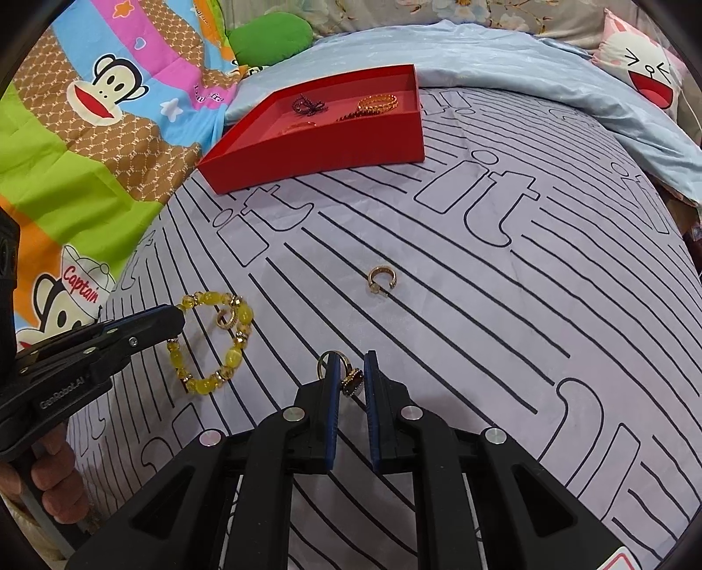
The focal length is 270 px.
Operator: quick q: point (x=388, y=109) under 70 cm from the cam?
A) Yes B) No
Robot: A
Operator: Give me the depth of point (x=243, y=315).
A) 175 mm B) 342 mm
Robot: A
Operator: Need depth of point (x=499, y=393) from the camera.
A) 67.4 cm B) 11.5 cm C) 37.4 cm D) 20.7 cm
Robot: B
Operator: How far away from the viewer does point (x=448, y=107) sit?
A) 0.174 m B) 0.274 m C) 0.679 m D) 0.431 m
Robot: B
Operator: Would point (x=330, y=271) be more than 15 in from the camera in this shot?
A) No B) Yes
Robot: A
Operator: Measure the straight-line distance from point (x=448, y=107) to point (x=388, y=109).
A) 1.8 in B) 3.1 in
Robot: B
